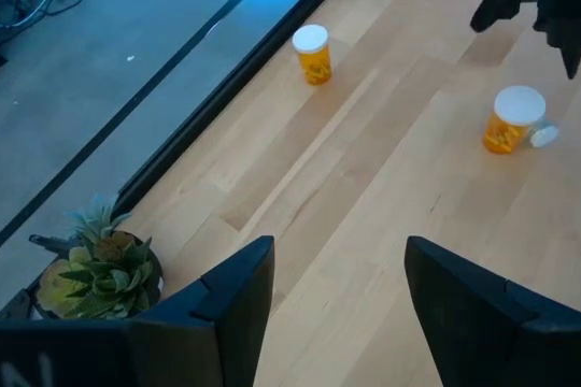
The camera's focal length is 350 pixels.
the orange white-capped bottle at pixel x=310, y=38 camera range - 17 in.
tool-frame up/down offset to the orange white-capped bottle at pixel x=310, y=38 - 4 in up.
